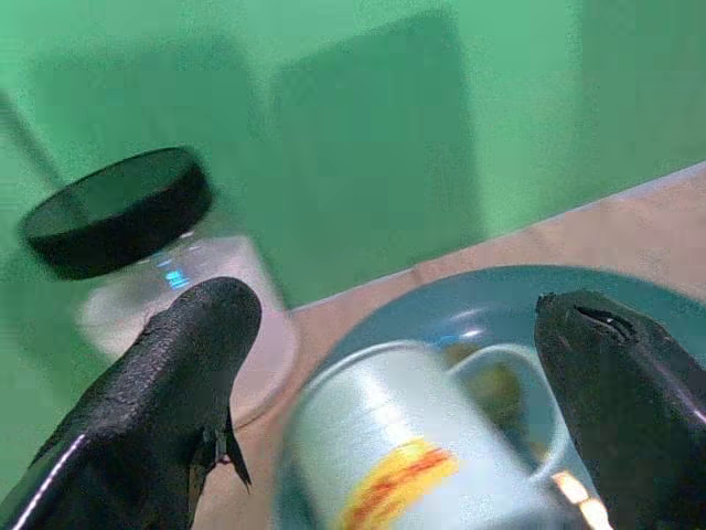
(1) What's the range from the camera to point (512, 413)? Answer in a sentence.
Solution: Its depth is about 21.2 cm.
(2) Estimate depth: point (575, 128). Answer in a sentence.
Solution: I'd say 31.7 cm.
(3) I'm checking: point (203, 294) further than 3.9 cm from the camera? True or false?
Solution: true
(4) which is nearer, point (560, 231) or point (216, 260)
Tell me briefly.
Solution: Closer: point (216, 260)
(5) Where along the depth axis is point (514, 131), counting from the camera? Answer in a sentence.
Solution: It's roughly 31.0 cm from the lens.
(6) What's the distance from my viewpoint to point (216, 368)? Answer in a sentence.
Solution: I'd estimate 8.1 cm.
